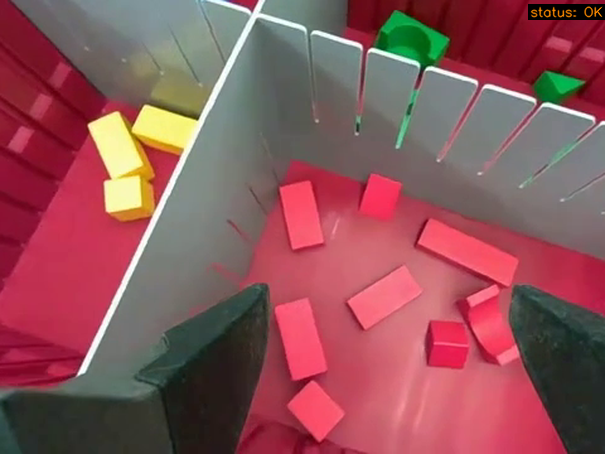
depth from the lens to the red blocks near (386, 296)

approximately 0.357 m

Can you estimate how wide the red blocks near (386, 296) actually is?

approximately 0.029 m

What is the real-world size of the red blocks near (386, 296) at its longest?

approximately 0.060 m

